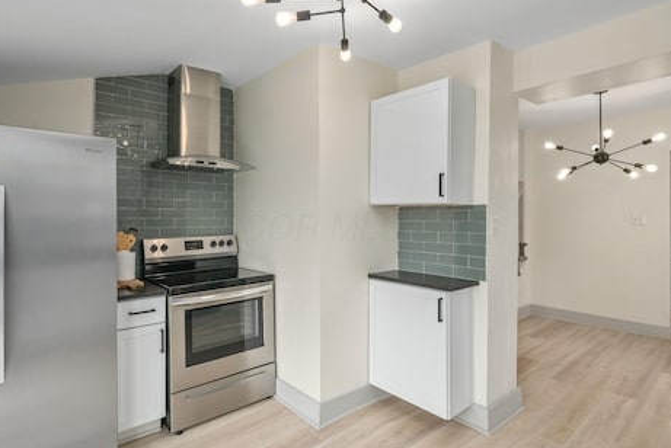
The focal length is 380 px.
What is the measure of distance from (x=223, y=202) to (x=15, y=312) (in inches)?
69.6

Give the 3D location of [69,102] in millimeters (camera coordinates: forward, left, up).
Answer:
(2501, 1839, 836)

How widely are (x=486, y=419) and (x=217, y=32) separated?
2870 mm

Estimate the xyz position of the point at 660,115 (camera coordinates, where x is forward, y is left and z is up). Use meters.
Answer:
(4.56, -3.60, 1.21)

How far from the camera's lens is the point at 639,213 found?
4.70 m

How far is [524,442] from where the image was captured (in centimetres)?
238

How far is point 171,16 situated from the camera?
1.92 meters

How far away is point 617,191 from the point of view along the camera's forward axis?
15.9ft

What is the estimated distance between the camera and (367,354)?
2810mm

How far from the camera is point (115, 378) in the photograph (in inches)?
75.9

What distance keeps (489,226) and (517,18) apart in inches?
47.4

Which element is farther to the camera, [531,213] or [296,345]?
[531,213]

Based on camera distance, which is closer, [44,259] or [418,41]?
[44,259]

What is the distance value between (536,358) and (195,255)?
3298mm

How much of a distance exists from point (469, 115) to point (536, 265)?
375cm

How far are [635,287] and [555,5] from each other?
3.97 m

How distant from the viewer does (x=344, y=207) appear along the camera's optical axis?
266 centimetres

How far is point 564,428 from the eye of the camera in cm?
255

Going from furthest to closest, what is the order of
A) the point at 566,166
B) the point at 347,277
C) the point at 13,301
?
the point at 566,166 → the point at 347,277 → the point at 13,301

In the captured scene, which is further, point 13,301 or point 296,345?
point 296,345

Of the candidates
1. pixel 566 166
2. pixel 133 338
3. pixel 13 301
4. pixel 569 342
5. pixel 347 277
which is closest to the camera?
pixel 13 301

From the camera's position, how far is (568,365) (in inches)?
143

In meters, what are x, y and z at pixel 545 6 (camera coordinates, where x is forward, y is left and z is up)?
(2.11, -1.09, 1.15)
